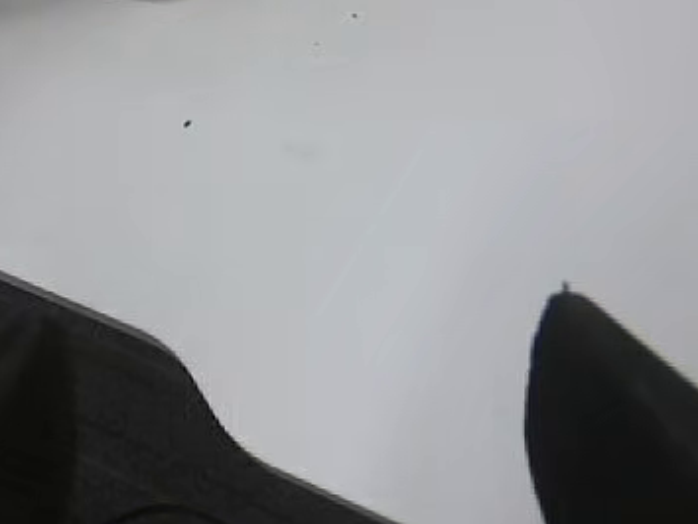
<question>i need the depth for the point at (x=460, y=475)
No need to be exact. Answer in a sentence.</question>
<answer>From where the picture was taken, the point at (x=460, y=475) is about 13 inches away.</answer>
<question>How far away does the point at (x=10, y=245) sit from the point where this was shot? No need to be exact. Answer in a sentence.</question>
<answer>The point at (x=10, y=245) sits 15 inches from the camera.</answer>
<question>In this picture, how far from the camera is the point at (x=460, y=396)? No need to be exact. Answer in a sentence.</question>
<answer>As far as I can tell, the point at (x=460, y=396) is 13 inches from the camera.</answer>
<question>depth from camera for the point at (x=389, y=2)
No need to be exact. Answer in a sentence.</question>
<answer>The camera sees the point at (x=389, y=2) at a depth of 16 inches.</answer>
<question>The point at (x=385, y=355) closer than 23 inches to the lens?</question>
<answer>Yes</answer>
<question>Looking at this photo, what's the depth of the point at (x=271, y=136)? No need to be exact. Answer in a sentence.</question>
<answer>The point at (x=271, y=136) is at a depth of 15 inches.</answer>
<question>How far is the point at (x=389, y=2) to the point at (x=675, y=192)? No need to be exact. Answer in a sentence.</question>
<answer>The segment joining the point at (x=389, y=2) and the point at (x=675, y=192) has a length of 5 inches.</answer>
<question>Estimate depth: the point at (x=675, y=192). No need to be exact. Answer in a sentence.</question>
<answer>The distance from the camera to the point at (x=675, y=192) is 14 inches.</answer>
